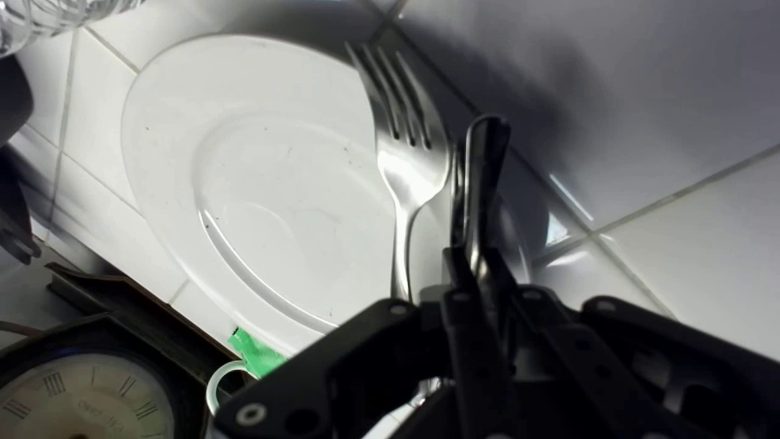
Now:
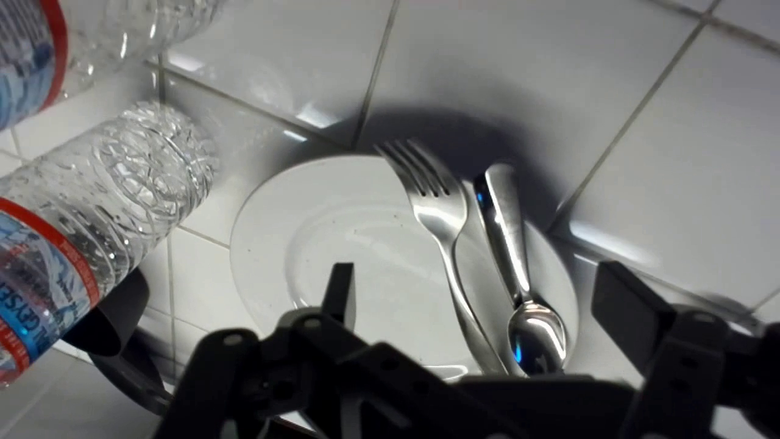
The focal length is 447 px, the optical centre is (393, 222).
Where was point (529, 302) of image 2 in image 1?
hidden
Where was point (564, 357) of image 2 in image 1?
hidden
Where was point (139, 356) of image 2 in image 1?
[5, 179]
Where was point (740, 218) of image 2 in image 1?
out of view
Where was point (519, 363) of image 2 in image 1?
hidden
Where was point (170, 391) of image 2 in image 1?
[42, 238]
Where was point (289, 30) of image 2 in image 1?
out of view
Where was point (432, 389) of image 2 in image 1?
on the gripper
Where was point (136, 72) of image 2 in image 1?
out of view
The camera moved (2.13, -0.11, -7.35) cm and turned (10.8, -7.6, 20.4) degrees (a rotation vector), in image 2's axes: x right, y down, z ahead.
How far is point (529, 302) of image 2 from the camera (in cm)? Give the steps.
Match in image 1: hidden, so can't triangulate
Depth by eye ≈ 23.0 cm
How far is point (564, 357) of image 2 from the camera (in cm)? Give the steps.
Match in image 1: hidden, so can't triangulate
Depth by eye ≈ 23.8 cm
